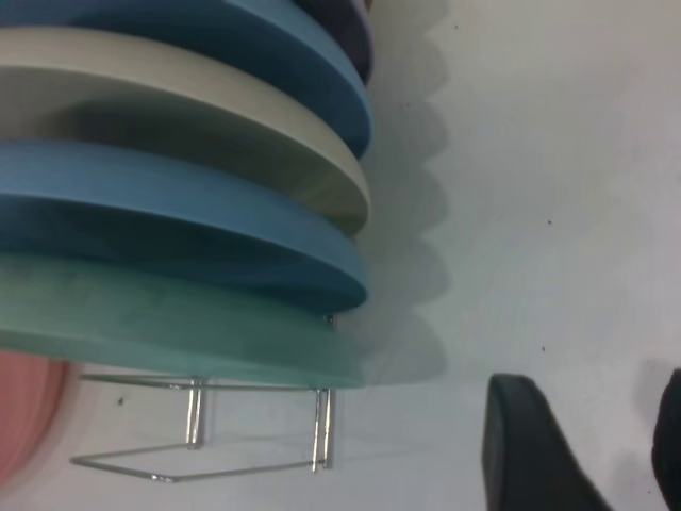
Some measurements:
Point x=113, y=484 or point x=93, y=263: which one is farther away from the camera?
Point x=113, y=484.
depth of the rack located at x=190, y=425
15.0 inches.
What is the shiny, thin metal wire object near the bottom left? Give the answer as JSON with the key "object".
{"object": "wire rack"}
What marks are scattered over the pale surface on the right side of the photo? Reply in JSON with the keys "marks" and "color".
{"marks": "small specks", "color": "dark"}
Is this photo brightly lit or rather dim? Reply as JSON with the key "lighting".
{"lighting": "rather dim"}
